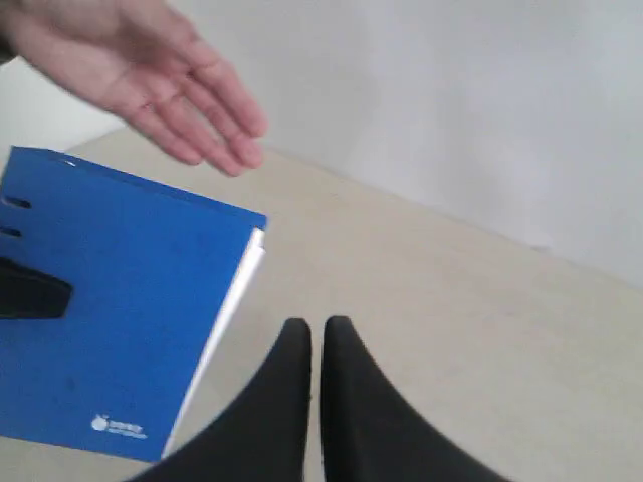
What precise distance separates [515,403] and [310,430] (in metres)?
0.422

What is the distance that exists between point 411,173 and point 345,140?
0.399ft

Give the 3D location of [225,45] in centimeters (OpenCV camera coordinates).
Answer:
(-16.0, -29.7, 84.5)

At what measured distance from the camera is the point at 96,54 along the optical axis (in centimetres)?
25.4

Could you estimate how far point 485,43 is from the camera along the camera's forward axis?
1.751 feet

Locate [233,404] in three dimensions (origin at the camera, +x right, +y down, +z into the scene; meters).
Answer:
(-0.014, 0.029, 0.079)

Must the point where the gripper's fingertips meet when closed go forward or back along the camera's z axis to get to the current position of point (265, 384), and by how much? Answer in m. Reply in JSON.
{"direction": "back", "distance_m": 0.036}

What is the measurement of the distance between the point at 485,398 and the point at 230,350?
0.854ft

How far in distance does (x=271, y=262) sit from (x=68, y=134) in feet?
1.793

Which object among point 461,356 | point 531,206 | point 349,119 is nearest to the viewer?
point 461,356

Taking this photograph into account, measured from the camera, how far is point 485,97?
56.9cm

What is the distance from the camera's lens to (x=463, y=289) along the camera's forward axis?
583mm

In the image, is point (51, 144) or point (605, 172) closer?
point (605, 172)

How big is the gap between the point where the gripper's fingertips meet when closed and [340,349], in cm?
2.4

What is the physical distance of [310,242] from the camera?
0.676 metres

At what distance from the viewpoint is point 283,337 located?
10.3cm

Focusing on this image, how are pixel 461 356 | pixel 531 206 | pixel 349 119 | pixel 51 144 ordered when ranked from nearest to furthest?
1. pixel 461 356
2. pixel 531 206
3. pixel 349 119
4. pixel 51 144

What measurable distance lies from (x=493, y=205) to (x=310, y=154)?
0.321 metres

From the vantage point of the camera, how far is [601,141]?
1.663 feet

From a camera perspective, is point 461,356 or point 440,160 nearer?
point 461,356

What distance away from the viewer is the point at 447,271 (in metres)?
0.610

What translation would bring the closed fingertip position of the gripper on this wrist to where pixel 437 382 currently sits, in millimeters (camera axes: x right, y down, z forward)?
(115, 125, 362)

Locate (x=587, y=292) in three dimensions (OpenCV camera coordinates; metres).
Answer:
(0.303, 0.082, 0.566)

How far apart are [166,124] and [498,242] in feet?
1.618

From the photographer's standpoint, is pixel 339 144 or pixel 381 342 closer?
pixel 381 342

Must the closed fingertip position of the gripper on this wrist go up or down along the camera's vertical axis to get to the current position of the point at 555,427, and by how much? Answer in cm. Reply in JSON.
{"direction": "down", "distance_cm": 14.9}

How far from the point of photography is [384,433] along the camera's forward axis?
7.1 centimetres
